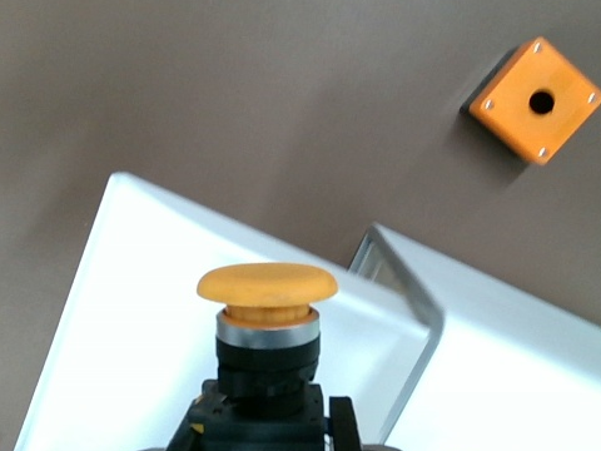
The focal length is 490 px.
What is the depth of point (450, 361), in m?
0.223
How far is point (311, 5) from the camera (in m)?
0.451
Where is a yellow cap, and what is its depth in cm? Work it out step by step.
Pixel: (268, 285)
Opposite edges: (199, 295), (331, 295)
Apparent span = 331 − 199 = 132 px
Actual span ≈ 3.6 cm
Distance = focal length × actual span / apparent span = 490 × 3.6 / 132 = 13.4 cm
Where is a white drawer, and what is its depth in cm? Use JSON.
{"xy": [125, 321], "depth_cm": 29.6}
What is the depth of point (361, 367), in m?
0.232
